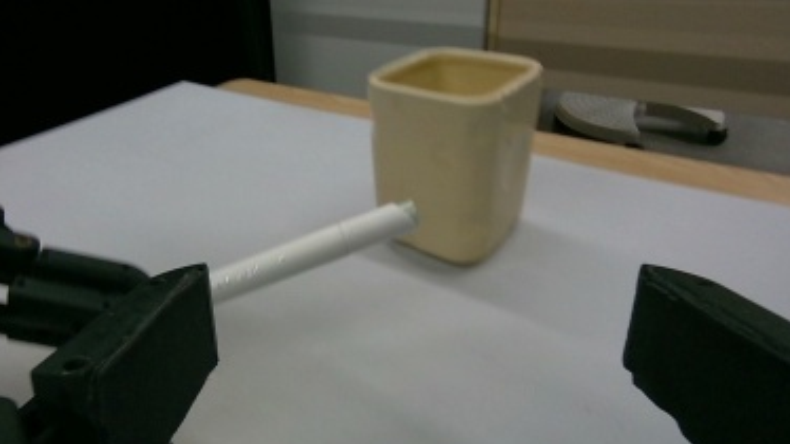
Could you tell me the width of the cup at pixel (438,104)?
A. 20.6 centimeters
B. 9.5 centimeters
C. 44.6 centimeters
B
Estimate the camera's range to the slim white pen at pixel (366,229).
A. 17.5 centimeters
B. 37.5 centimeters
A
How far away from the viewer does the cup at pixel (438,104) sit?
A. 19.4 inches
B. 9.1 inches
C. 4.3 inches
B
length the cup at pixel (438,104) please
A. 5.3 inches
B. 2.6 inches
A
